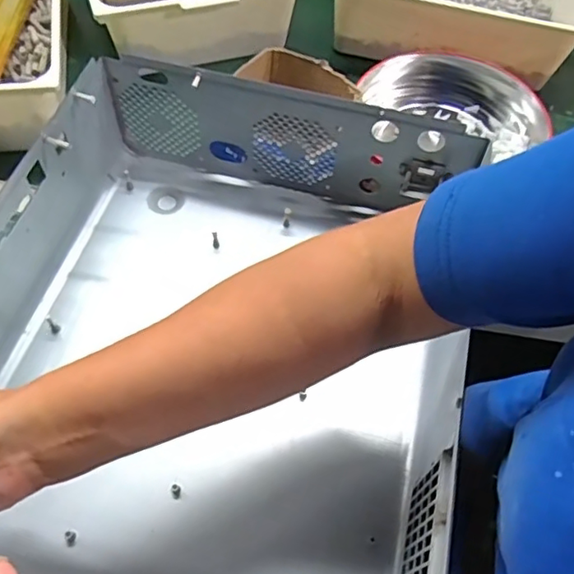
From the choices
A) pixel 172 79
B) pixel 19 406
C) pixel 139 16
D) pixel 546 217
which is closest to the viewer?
pixel 546 217

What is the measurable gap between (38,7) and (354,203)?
555 millimetres

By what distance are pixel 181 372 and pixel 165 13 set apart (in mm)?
589

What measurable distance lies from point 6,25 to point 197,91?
0.415 meters

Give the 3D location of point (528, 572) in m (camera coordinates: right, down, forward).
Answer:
(0.099, 0.118, 0.235)

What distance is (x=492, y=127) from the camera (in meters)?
0.775

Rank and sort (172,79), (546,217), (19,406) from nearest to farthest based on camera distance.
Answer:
(546,217)
(19,406)
(172,79)

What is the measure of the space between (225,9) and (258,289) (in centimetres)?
57.0

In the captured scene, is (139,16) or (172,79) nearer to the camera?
(172,79)

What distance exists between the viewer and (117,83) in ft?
1.638

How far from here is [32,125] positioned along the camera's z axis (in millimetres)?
678

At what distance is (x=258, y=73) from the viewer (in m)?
0.681

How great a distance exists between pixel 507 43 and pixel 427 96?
11.7 cm

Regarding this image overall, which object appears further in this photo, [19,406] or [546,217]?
[19,406]

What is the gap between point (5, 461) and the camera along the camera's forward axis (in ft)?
0.895

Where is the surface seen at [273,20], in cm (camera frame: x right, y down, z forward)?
(-1.9, -35.6, 78.0)

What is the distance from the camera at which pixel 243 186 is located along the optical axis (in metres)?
0.546

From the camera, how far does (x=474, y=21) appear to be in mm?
729

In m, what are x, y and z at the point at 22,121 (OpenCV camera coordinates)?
(-0.308, -0.192, 0.671)

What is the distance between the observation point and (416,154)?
0.475m

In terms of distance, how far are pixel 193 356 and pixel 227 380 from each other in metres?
0.021

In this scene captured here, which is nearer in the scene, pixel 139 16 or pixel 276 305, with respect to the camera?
pixel 276 305

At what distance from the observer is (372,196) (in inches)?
20.85
